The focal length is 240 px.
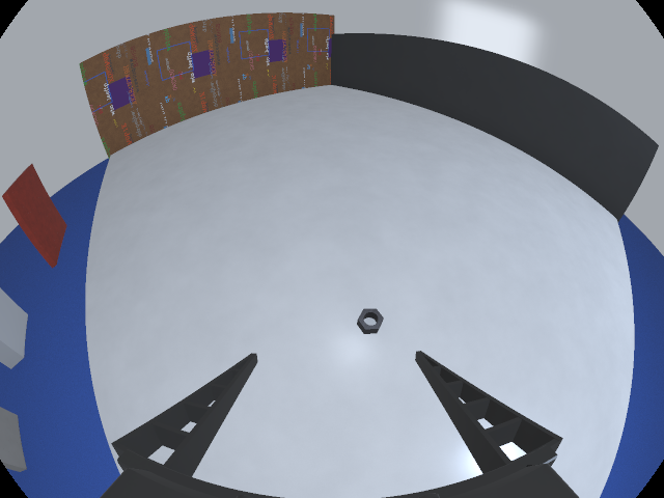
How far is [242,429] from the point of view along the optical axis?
139mm

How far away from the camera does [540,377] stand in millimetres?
151

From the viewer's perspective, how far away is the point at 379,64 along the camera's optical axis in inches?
30.36

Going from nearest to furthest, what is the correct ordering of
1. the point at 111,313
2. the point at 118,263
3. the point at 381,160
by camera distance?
the point at 111,313 < the point at 118,263 < the point at 381,160

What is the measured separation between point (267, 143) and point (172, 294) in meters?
0.37

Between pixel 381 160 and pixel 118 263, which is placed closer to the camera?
pixel 118 263

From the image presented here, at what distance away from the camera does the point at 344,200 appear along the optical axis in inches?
12.79

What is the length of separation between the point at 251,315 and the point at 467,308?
20.6 cm

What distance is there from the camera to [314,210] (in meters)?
0.31

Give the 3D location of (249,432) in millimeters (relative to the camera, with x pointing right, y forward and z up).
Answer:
(-61, 138, -135)

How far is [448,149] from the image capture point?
47.3 cm

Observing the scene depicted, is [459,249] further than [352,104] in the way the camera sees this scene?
No

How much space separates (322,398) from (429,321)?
0.12 m

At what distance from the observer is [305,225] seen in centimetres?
29.0

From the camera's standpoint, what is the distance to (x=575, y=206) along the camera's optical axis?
1.179ft

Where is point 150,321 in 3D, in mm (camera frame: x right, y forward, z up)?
(-184, 194, -73)

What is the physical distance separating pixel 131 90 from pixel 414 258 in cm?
96.3
